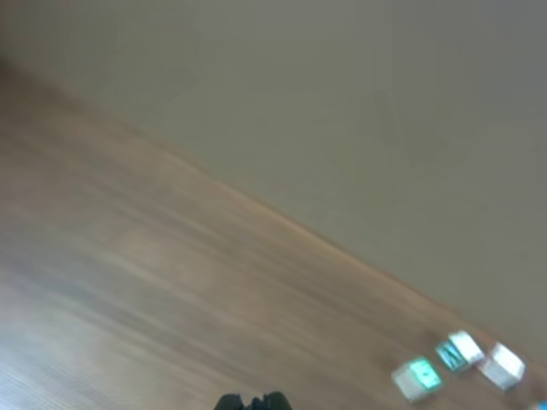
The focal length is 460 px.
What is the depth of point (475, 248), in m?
0.535
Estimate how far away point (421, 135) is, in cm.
47.9
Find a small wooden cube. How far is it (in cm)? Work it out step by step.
Pixel: (417, 378)
Edge pixels: (399, 390), (433, 368)
Span in the image = √((433 - 399)² + (390 - 368)²) = 40 px
Physical span ≈ 4.2 cm
Depth = focal length × physical span / span in the image = 460 × 4.2 / 40 = 48.3 cm
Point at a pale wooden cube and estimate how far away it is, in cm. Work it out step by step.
Pixel: (502, 368)
Edge pixels: (492, 382), (514, 354)
Span in the image = √((514 - 492)² + (382 - 354)²) = 36 px
Physical span ≈ 4.2 cm
Depth = focal length × physical span / span in the image = 460 × 4.2 / 36 = 53.7 cm
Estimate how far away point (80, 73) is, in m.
0.602
